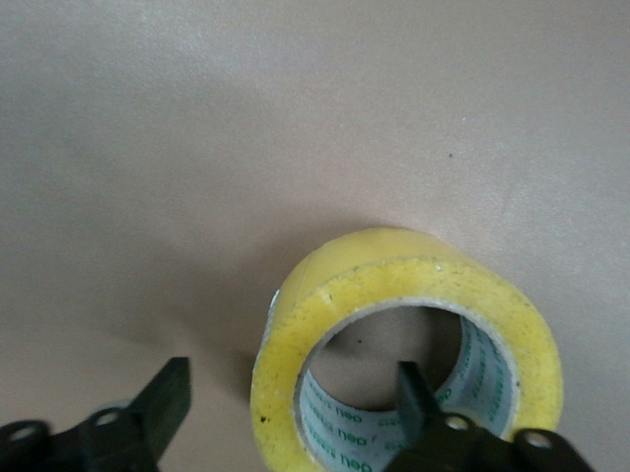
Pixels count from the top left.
Input: is the tape @ column 394, row 285 further away than 30 centimetres from cam
Output: no
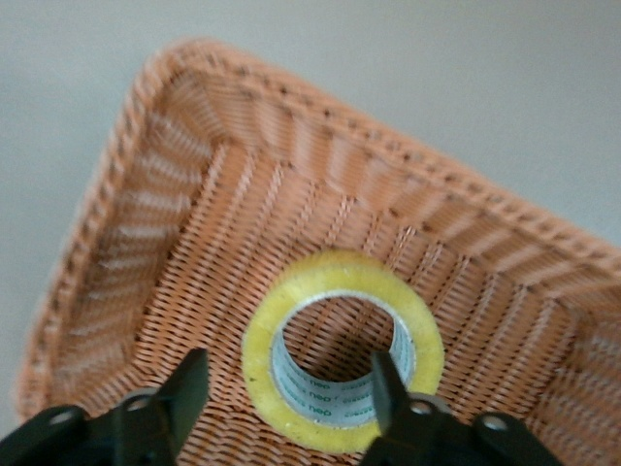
Input: is the tape @ column 330, row 275 further away than 9 centimetres from cam
Output: yes
